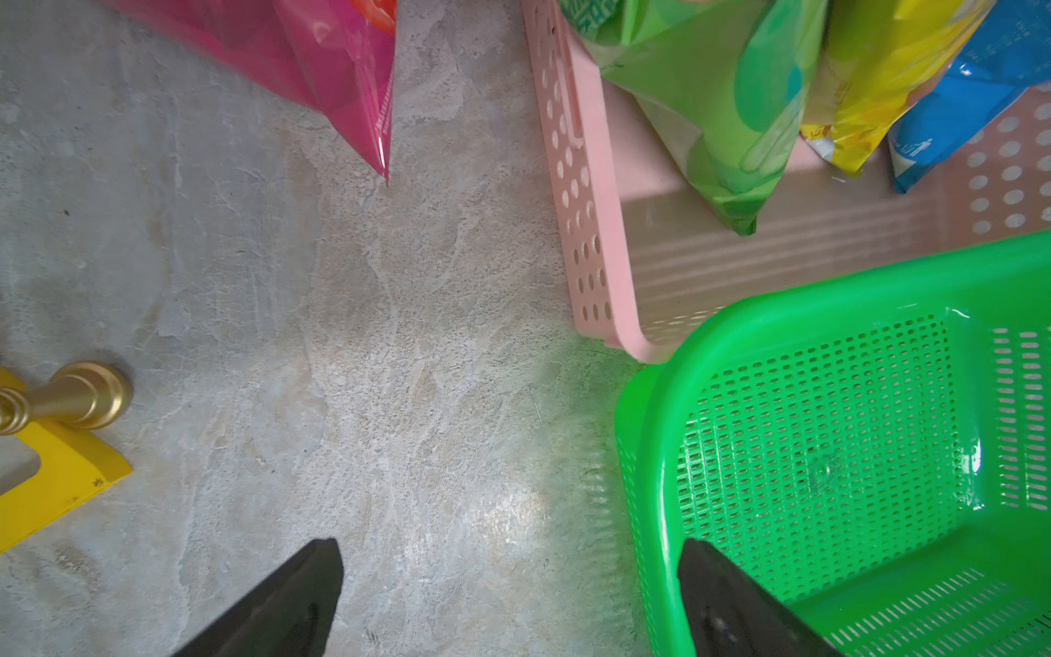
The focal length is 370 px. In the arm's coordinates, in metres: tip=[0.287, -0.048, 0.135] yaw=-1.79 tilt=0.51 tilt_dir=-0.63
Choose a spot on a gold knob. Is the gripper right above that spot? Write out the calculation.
Gold knob: at (85, 395)
Going straight down, the gripper lands at: (468, 431)
Offset right in the image ~ -0.171 m
Offset up in the image ~ 0.027 m
Image right, in the arm's axes = (cos(yaw), sin(yaw)) = (cos(-1.79), sin(-1.79)) = (-0.217, -0.976)
Image up, in the arm's axes = (-sin(yaw), cos(yaw)) = (0.976, -0.217)
Move = offset right * image right + offset up * image up = -0.171 * (-0.217, -0.976) + 0.027 * (0.976, -0.217) = (0.063, 0.161) m
New position = tip + move = (0.287, -0.048) + (0.063, 0.161) = (0.350, 0.113) m
Length of the move = sqrt(0.063**2 + 0.161**2) = 0.173 m
Lined up (within 0.02 m)? 0.173 >= 0.02, so no
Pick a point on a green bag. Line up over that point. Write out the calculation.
Green bag: at (713, 64)
Going straight down, the gripper lands at: (468, 431)
Offset right in the image ~ 0.067 m
Offset up in the image ~ 0.132 m
Image right, in the arm's axes = (cos(yaw), sin(yaw)) = (cos(-1.79), sin(-1.79)) = (-0.217, -0.976)
Image up, in the arm's axes = (-sin(yaw), cos(yaw)) = (0.976, -0.217)
Move = offset right * image right + offset up * image up = 0.067 * (-0.217, -0.976) + 0.132 * (0.976, -0.217) = (0.114, -0.094) m
New position = tip + move = (0.287, -0.048) + (0.114, -0.094) = (0.401, -0.142) m
Length of the move = sqrt(0.114**2 + (-0.094)**2) = 0.148 m
Lined up before the move (within 0.02 m)? 0.148 >= 0.02, so no
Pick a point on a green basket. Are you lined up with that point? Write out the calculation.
Green basket: at (833, 439)
Going straight down, the gripper lands at: (468, 431)
Offset right in the image ~ 0.258 m
Offset up in the image ~ -0.017 m
Image right, in the arm's axes = (cos(yaw), sin(yaw)) = (cos(-1.79), sin(-1.79)) = (-0.217, -0.976)
Image up, in the arm's axes = (-sin(yaw), cos(yaw)) = (0.976, -0.217)
Move = offset right * image right + offset up * image up = 0.258 * (-0.217, -0.976) + (-0.017) * (0.976, -0.217) = (-0.073, -0.248) m
New position = tip + move = (0.287, -0.048) + (-0.073, -0.248) = (0.214, -0.296) m
Length of the move = sqrt((-0.073)**2 + (-0.248)**2) = 0.259 m
Lined up (within 0.02 m)? 0.259 >= 0.02, so no
